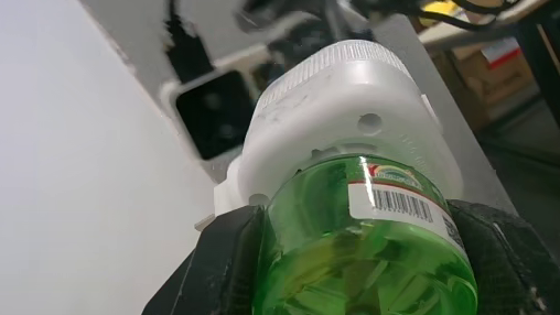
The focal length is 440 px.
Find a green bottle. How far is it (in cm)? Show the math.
Location: (365, 294)
Endpoints: (259, 267), (470, 267)
Apparent span = 470 − 259 = 211 px
Real span ≈ 3.8 cm
Distance = focal length × real span ÷ apparent span = 440 × 3.8 ÷ 211 = 7.9 cm
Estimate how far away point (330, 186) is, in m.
0.086
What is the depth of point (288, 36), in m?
0.212
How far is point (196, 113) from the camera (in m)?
0.222
